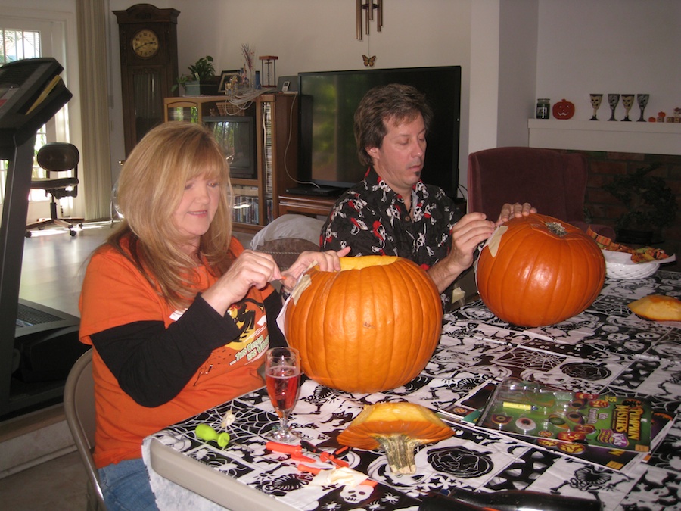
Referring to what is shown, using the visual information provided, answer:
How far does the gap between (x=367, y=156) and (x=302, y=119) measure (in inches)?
152

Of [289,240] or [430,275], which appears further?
[289,240]

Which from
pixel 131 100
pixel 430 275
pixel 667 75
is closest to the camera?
pixel 430 275

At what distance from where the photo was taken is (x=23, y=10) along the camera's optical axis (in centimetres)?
662

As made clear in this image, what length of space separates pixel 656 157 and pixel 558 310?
10.2ft

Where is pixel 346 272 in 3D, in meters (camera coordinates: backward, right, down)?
(-1.20, 0.01, 0.03)

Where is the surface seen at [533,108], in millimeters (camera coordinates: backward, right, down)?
(-4492, 1392, -1061)

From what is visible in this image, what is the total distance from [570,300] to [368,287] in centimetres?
59

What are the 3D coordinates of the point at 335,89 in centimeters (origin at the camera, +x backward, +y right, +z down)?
(-545, -4, -145)

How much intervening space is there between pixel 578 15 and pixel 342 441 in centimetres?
418

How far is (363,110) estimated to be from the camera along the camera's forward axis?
204 centimetres

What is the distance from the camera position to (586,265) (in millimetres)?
1481

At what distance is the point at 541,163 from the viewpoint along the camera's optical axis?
337 centimetres

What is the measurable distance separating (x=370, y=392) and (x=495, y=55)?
3.27 meters

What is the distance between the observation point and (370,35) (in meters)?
5.45

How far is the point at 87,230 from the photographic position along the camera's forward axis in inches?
271

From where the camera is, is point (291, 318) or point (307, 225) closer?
point (291, 318)

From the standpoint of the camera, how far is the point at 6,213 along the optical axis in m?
2.12

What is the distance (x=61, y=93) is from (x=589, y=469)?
220 cm

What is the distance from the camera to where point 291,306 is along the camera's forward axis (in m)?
1.24

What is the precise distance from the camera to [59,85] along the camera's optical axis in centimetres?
235

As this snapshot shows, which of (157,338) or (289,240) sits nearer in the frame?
(157,338)

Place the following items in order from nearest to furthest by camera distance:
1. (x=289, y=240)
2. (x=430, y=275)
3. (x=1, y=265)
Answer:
(x=430, y=275), (x=1, y=265), (x=289, y=240)
